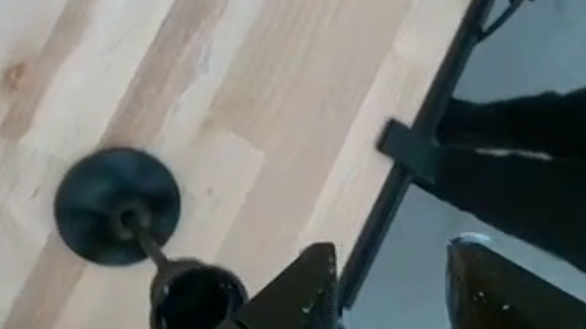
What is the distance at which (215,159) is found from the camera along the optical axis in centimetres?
37.1

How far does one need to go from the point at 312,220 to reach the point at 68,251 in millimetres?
153

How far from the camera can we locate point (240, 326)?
0.240 feet

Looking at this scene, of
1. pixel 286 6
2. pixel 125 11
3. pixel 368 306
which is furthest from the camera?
pixel 368 306

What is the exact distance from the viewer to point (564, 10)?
1514 mm

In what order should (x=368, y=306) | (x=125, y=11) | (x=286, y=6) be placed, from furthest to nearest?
(x=368, y=306) → (x=286, y=6) → (x=125, y=11)

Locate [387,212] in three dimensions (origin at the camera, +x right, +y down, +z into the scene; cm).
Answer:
(6.9, 3.5, 43.0)

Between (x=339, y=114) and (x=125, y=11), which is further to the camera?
(x=339, y=114)

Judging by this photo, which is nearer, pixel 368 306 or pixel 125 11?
pixel 125 11

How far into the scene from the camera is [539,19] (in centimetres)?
148.1

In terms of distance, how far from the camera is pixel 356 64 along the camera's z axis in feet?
1.321

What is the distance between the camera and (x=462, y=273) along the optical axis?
3.71 inches

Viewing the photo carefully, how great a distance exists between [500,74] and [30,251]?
1.331m

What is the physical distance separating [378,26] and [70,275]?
25.1 cm

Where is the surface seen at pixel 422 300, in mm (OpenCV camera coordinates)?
(304, 319, 1373)

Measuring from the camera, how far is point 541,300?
0.077 meters

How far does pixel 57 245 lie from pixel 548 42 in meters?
1.459

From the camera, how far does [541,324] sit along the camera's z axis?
0.229 feet

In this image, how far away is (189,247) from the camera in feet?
1.219

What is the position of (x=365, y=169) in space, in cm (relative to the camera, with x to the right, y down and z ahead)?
(5.2, 0.3, 41.8)

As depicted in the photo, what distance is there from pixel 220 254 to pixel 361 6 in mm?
189

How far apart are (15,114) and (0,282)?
0.091 meters
